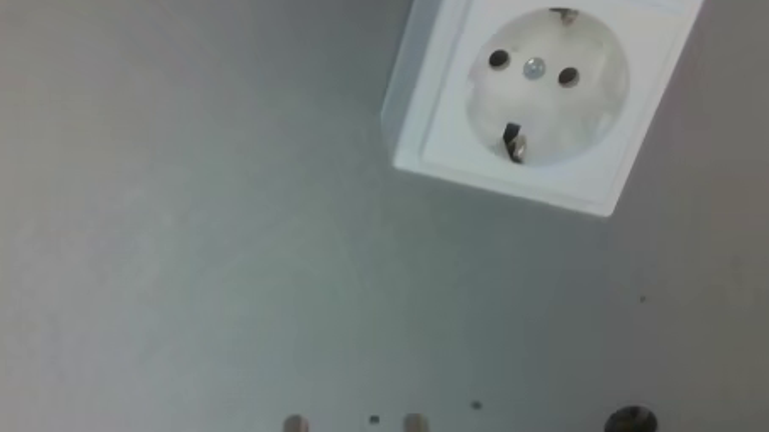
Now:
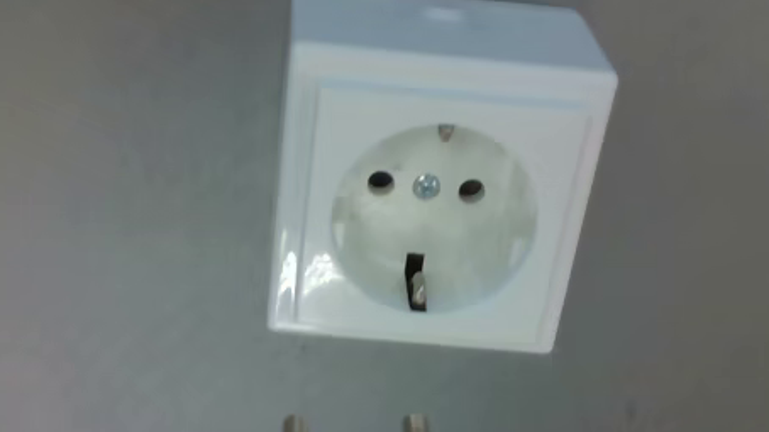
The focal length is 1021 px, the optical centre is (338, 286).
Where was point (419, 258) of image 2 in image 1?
[516, 128]
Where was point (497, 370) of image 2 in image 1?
[540, 252]
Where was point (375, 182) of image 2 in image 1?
[493, 60]
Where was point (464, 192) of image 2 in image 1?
[563, 78]
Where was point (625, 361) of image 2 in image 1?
[645, 258]
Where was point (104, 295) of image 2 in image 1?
[231, 140]
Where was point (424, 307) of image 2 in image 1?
[521, 161]
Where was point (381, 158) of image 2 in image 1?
[506, 38]
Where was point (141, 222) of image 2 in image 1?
[275, 80]
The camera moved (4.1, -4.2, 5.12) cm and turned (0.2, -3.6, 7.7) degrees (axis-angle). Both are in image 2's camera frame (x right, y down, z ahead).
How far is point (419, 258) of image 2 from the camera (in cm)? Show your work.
Match in image 1: (516, 128)
Lens distortion: small
Without the rotation = (516, 128) rotated by (-0.2, 3.6, -7.7) degrees = (560, 103)
Disparity in y = 103 - 258 = -155 px
Pixels from centre = 103 - 286 = -183 px
Depth = (focal length * move down - pixels from centre * move ahead) / disparity = (1021 * (-4.2) - (-183) * 5.12) / (-155) = (-4288.2 - (-936.96)) / (-155) = -3351.24 / (-155) = 21.6 cm
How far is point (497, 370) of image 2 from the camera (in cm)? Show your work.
Match in image 1: (540, 252)
Lens distortion: small
Without the rotation = (540, 252) rotated by (-0.2, 3.6, -7.7) degrees = (601, 224)
Disparity in y = 224 - 370 = -146 px
Pixels from centre = 224 - 286 = -62 px
Depth = (focal length * move down - pixels from centre * move ahead) / disparity = (1021 * (-4.2) - (-62) * 5.12) / (-146) = (-4288.2 - (-317.44)) / (-146) = -3970.76 / (-146) = 27.2 cm
